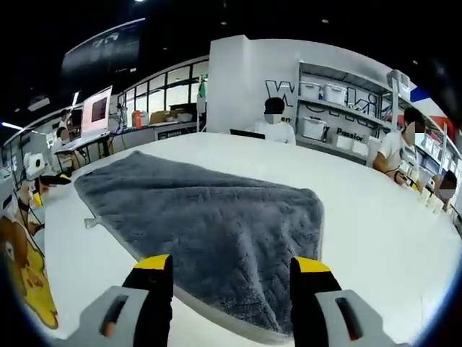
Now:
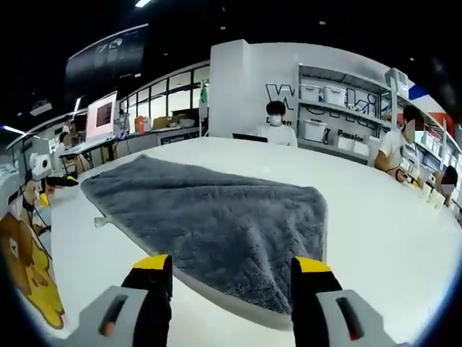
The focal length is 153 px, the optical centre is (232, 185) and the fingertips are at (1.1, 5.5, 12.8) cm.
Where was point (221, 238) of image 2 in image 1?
[210, 245]
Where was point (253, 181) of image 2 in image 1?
[247, 182]
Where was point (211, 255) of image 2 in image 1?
[198, 262]
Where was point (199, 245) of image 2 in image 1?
[186, 252]
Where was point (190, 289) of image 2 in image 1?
[177, 298]
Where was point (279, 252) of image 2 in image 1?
[270, 261]
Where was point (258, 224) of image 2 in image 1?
[250, 229]
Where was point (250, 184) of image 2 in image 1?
[244, 185]
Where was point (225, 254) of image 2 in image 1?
[213, 262]
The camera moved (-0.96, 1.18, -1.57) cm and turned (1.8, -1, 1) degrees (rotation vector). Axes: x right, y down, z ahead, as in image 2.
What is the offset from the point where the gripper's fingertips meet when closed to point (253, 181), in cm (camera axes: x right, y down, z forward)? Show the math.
Same point in image 1: (247, 182)
Lens distortion: small
Corrected for the turn = (247, 182) rotated by (-1.8, 1, -1) degrees = (250, 187)
Disparity in y = 187 - 181 = 6 px, too small to triangulate
Depth: about 37.0 cm
Right of the camera: about 5.0 cm
Down from the camera: about -0.8 cm
Offset = (right, down, depth) - fingertips = (5.0, -0.8, 37.0) - (1.1, 5.5, 12.8) = (3.9, -6.3, 24.2) cm
Would closing now pinch that exact spot? no
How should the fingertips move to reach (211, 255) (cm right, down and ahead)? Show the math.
Same point in image 1: (198, 262)
Lens distortion: too large to triangulate
Depth: about 17.6 cm
Right of the camera: about -2.7 cm
Down from the camera: about 8.8 cm
Offset = (right, down, depth) - fingertips = (-2.7, 8.8, 17.6) - (1.1, 5.5, 12.8) = (-3.8, 3.3, 4.8) cm
Would closing now pinch that exact spot? no
